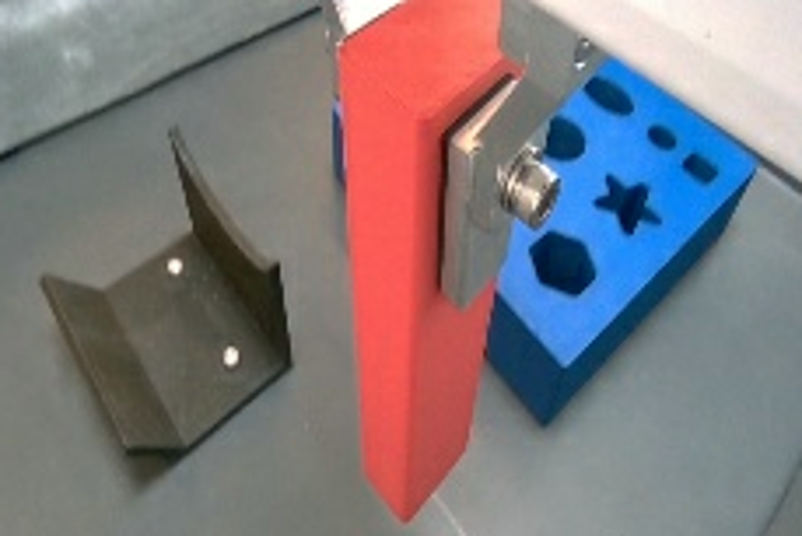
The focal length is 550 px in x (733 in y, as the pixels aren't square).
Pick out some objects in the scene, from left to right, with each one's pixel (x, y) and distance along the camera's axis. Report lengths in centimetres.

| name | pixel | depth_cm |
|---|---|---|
| black plastic bracket | [183, 341] | 35.7 |
| blue shape sorter block | [649, 183] | 38.5 |

